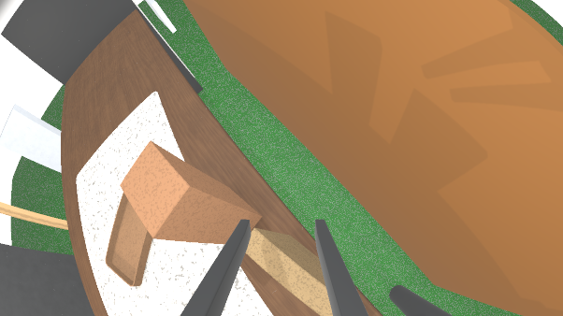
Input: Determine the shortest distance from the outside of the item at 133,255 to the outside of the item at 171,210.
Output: 0.107 m.
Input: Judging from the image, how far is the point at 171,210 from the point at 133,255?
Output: 0.325 m.
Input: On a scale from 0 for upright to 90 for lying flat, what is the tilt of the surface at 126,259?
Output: 90 degrees.
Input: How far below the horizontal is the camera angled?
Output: 65 degrees.
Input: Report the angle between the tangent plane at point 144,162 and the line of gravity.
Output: 90 degrees.
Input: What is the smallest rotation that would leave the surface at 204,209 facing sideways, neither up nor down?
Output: 0 degrees.
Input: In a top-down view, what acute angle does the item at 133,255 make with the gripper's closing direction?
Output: 72 degrees.
